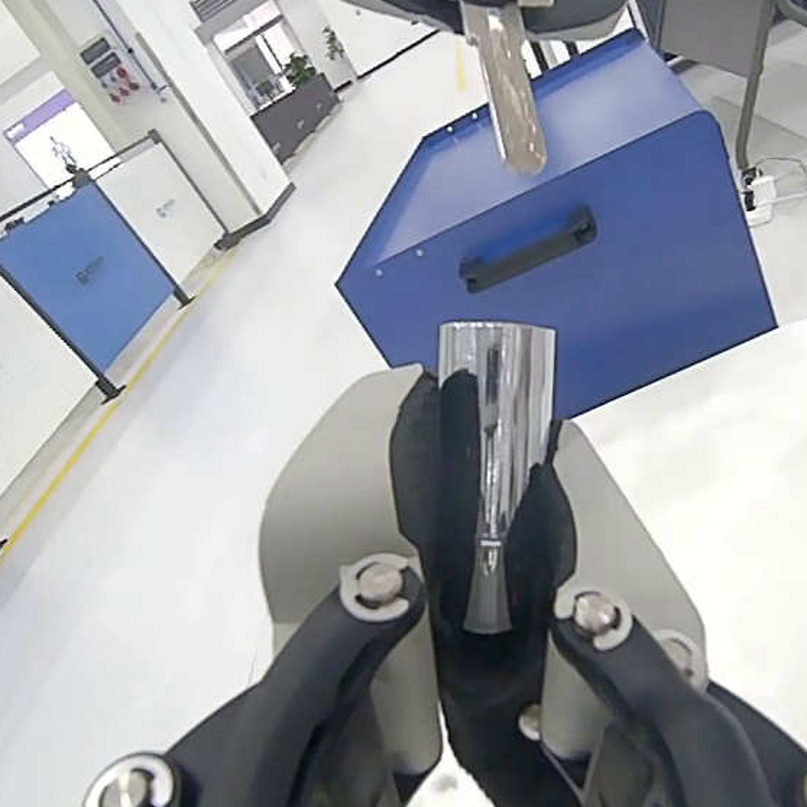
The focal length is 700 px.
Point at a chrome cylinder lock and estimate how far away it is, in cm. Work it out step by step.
Position in the image: (499, 420)
Opposite edges: (498, 323), (498, 632)
Apparent size = 632 − 323 = 309 px
Physical size ≈ 5.0 cm
Distance = focal length × physical size / apparent size = 700 × 5.0 / 309 = 11.3 cm
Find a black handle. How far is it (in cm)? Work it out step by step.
Position in the image: (564, 245)
Opposite edges: (463, 280), (594, 222)
Apparent size = √((594 − 463)² + (280 − 222)²) = 143 px
Physical size ≈ 13.9 cm
Distance = focal length × physical size / apparent size = 700 × 13.9 / 143 = 68.0 cm
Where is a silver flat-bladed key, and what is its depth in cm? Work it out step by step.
Position in the image: (506, 87)
Opposite edges: (488, 8), (535, 170)
Apparent size = √((535 − 488)² + (170 − 8)²) = 169 px
Physical size ≈ 2.9 cm
Distance = focal length × physical size / apparent size = 700 × 2.9 / 169 = 12.0 cm
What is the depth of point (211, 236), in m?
5.798
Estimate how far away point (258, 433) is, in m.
2.664
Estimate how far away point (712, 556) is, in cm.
50.9
